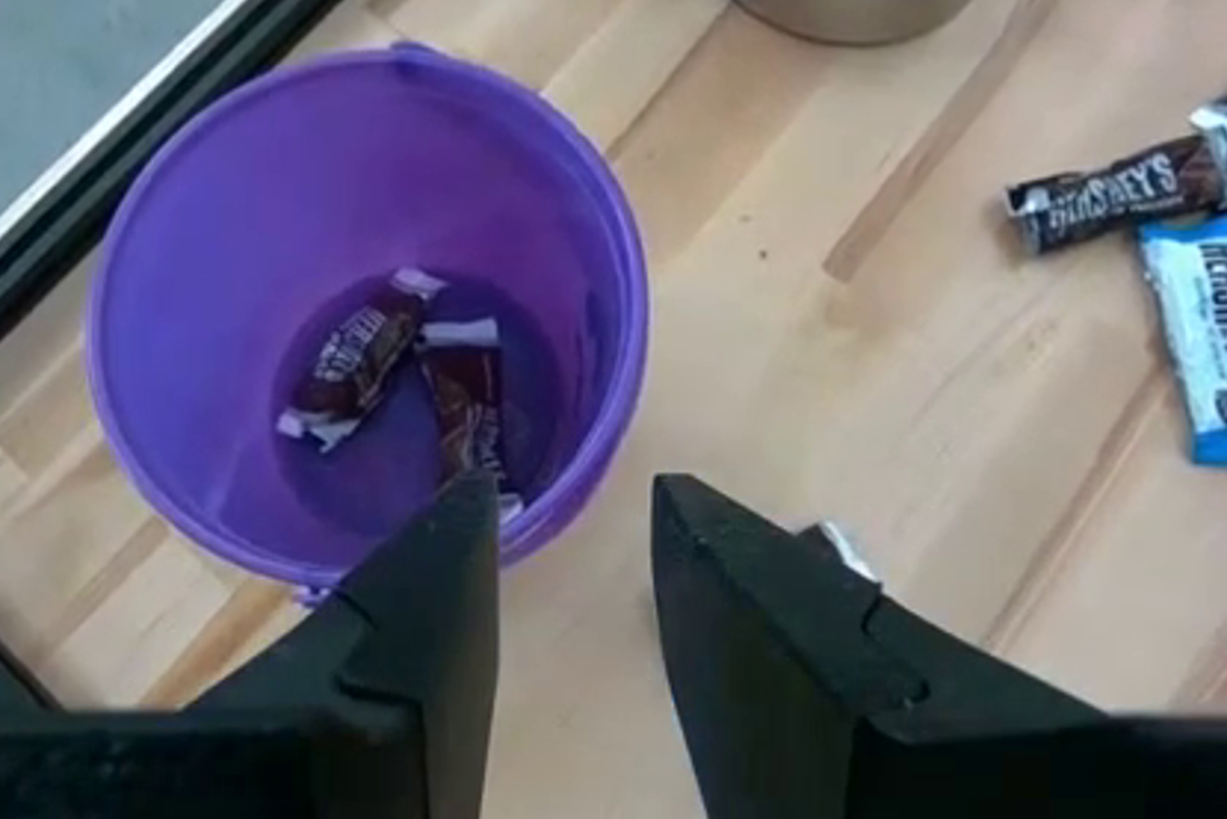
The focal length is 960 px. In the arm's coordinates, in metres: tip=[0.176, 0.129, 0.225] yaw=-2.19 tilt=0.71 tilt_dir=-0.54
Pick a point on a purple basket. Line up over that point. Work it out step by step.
Purple basket: at (379, 161)
Going straight down, the gripper lands at: (569, 642)
Error right in the image ≈ -0.057 m
Error up in the image ≈ 0.146 m
Image right, in the arm's axes = (cos(yaw), sin(yaw)) = (cos(-2.19), sin(-2.19)) = (-0.580, -0.814)
Image up, in the arm's axes = (-sin(yaw), cos(yaw)) = (0.814, -0.580)
Move = error right · image right + error up · image up = -0.057 · (-0.580, -0.814) + 0.146 · (0.814, -0.580) = (0.152, -0.038) m
Goal = tip + move = (0.176, 0.129) + (0.152, -0.038) = (0.328, 0.091) m
Length of the move = √(0.152² + (-0.038)²) = 0.157 m
Lined up before the move (within 0.02 m)? 0.157 ≥ 0.02, so no
